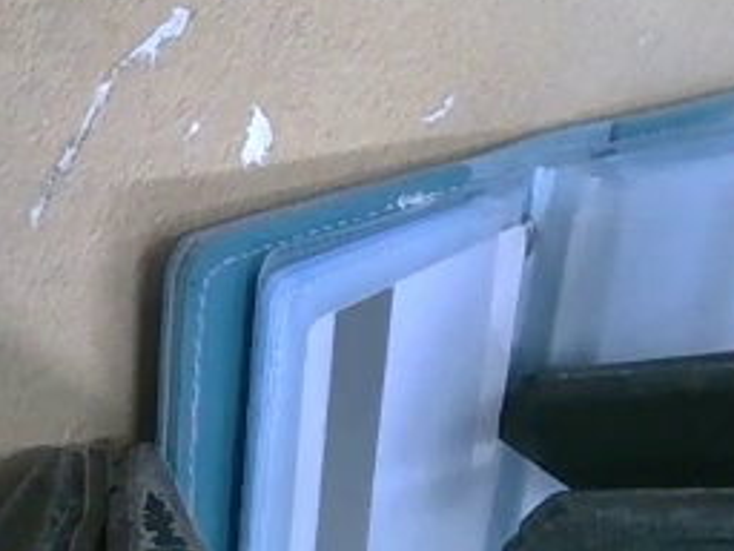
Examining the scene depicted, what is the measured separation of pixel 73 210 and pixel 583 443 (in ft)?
0.34

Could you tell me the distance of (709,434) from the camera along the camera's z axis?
0.673 feet

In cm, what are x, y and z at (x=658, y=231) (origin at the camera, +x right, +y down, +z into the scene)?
(4.9, -0.8, 22.3)

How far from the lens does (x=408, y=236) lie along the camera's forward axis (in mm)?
171

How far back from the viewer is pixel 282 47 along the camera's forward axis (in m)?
0.15

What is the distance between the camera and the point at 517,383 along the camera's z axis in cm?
20.8

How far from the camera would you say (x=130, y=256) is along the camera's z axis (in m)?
0.14

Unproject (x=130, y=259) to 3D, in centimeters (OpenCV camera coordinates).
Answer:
(-2.9, -0.2, 14.6)

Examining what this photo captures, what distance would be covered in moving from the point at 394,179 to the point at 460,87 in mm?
20

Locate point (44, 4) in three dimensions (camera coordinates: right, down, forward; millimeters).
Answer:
(-34, -28, 125)

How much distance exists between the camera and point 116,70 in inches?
5.32

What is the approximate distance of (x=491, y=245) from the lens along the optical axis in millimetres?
189

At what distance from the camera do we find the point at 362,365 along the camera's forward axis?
17.1 cm

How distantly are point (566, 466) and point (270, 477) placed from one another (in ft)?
0.21

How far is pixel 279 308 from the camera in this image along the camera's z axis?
0.499 ft
